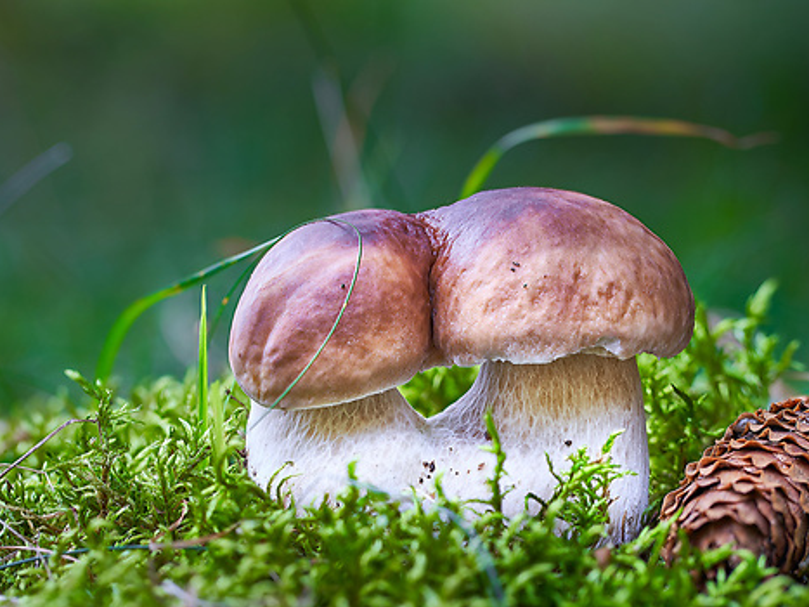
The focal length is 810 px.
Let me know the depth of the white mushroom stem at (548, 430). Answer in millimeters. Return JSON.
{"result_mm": 233}
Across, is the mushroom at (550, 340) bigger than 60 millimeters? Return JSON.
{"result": true}
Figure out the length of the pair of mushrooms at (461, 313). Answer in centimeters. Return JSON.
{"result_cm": 12.4}
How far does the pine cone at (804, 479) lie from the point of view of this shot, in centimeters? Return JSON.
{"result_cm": 20.8}
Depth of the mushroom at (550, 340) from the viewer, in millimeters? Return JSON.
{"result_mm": 205}
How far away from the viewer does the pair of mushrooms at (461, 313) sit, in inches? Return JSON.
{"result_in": 8.3}
